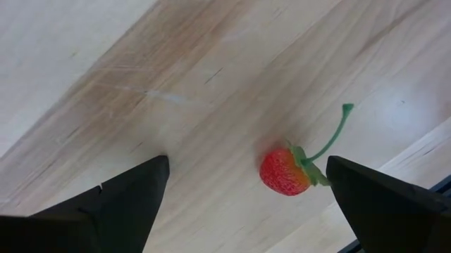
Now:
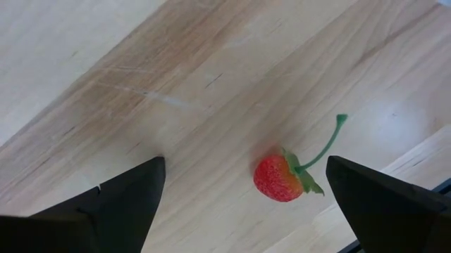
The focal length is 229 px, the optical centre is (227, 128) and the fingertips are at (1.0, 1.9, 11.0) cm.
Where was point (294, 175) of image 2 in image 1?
[301, 168]
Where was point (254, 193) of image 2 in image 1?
[260, 188]
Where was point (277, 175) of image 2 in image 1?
[283, 169]
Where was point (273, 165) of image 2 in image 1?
[279, 159]
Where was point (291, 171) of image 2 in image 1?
[297, 164]
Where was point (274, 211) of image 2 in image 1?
[282, 206]
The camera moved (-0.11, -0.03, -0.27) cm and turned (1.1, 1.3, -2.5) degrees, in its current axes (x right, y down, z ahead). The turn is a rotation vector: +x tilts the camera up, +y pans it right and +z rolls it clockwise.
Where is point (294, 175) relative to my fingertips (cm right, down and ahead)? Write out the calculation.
Same point in image 1: (301, 168)
Lens distortion: small
Corrected for the turn = (301, 168) rotated by (-1.1, -1.3, 2.5) degrees = (294, 175)
Disparity in x = 294 - 294 = 0 px, too small to triangulate
Depth ≈ 10.8 cm
Right of the camera = (x - centre x) * depth / focal length = (294 - 227) * 10.8 / 229 = 3.2 cm
Down from the camera = (y - centre y) * depth / focal length = (175 - 128) * 10.8 / 229 = 2.2 cm
From the fingertips = (right, down, depth) - fingertips = (3.2, 2.2, 10.8) - (1.0, 1.9, 11.0) = (2.2, 0.3, -0.2) cm
Is that point where the fingertips would close? maybe
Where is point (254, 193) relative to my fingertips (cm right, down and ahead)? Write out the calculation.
Same point in image 1: (260, 188)
Lens distortion: small
Corrected for the turn = (260, 188) rotated by (-1.1, -1.3, 2.5) degrees = (252, 194)
Disparity in x = 252 - 254 = -2 px, too small to triangulate
Depth ≈ 12.3 cm
Right of the camera = (x - centre x) * depth / focal length = (254 - 227) * 12.3 / 229 = 1.5 cm
Down from the camera = (y - centre y) * depth / focal length = (193 - 128) * 12.3 / 229 = 3.5 cm
From the fingertips = (right, down, depth) - fingertips = (1.5, 3.5, 12.3) - (1.0, 1.9, 11.0) = (0.5, 1.6, 1.3) cm
Is that point where the fingertips would close? no
